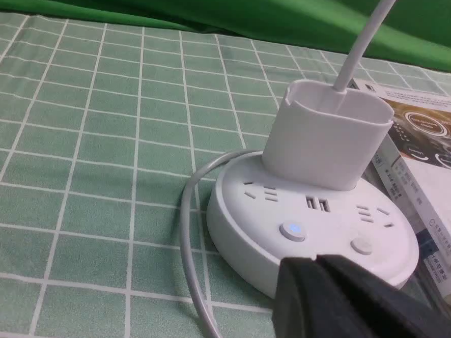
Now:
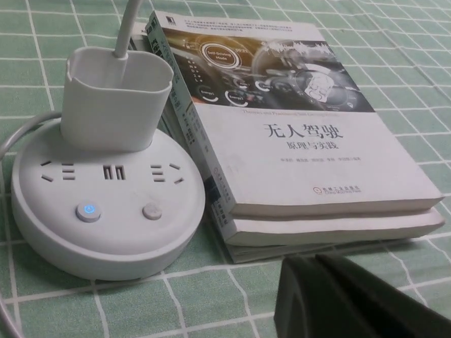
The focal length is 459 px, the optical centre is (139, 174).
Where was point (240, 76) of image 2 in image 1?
[449, 144]
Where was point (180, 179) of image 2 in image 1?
[391, 224]
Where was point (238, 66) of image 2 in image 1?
[447, 135]
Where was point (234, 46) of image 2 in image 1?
[439, 118]
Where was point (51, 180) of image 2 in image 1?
[254, 197]
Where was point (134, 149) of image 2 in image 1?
[338, 187]
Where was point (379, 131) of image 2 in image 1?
out of view
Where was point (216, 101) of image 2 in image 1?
[427, 160]
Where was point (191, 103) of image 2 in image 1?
[398, 157]
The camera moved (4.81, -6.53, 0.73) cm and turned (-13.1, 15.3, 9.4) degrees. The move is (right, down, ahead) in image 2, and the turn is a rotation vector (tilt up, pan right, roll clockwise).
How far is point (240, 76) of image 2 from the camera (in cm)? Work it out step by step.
Match in image 1: (449, 144)
Lens distortion: small
Corrected for the turn = (449, 144) rotated by (13.1, -15.3, -9.4) degrees = (289, 8)
Parallax in y = 8 - 76 = -68 px
Pixels from centre = 8 - 174 = -166 px
Depth = (focal length · move down - pixels from centre · move ahead) / parallax = (459 · (-6.53) - (-166) · 0.73) / (-68) = (-2997.27 - (-121.18)) / (-68) = -2876.09 / (-68) = 42.3 cm
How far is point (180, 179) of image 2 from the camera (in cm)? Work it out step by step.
Match in image 1: (391, 224)
Lens distortion: small
Corrected for the turn = (391, 224) rotated by (13.1, -15.3, -9.4) degrees = (247, 90)
Parallax in y = 90 - 179 = -89 px
Pixels from centre = 90 - 174 = -84 px
Depth = (focal length · move down - pixels from centre · move ahead) / parallax = (459 · (-6.53) - (-84) · 0.73) / (-89) = (-2997.27 - (-61.32)) / (-89) = -2935.95 / (-89) = 33.0 cm
